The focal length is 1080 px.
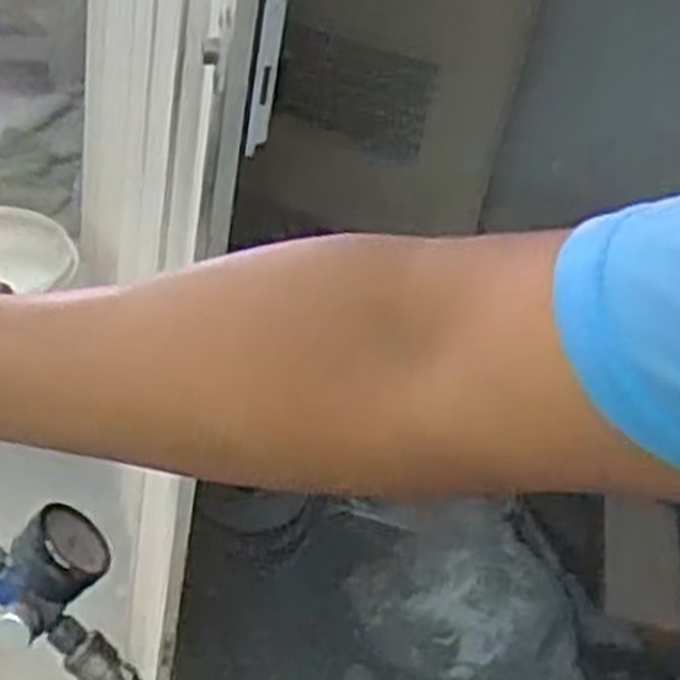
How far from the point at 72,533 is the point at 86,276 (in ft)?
5.703

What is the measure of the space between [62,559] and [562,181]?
23.82 inches

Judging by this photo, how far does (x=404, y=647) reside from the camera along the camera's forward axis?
1.717 metres

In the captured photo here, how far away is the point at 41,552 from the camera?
0.455 meters

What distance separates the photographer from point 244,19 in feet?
2.412

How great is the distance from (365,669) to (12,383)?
137.4 cm

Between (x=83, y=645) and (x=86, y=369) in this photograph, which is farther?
(x=83, y=645)

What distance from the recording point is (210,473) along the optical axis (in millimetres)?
429

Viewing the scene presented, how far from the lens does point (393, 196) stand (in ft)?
3.157

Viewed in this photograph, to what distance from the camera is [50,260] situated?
2.054 m

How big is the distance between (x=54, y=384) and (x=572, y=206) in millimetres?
632

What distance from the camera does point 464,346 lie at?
366 mm

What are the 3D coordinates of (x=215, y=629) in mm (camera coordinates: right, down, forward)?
(-198, 456, 1689)

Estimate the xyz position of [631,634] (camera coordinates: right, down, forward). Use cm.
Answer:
(45.1, 46.4, 177.7)

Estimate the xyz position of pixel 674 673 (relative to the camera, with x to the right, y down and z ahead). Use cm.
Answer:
(50.7, 51.4, 174.4)

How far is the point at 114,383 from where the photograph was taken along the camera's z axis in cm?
41.4

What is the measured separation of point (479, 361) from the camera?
0.363 metres

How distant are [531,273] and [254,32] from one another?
0.447 meters

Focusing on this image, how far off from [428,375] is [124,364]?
11.7cm
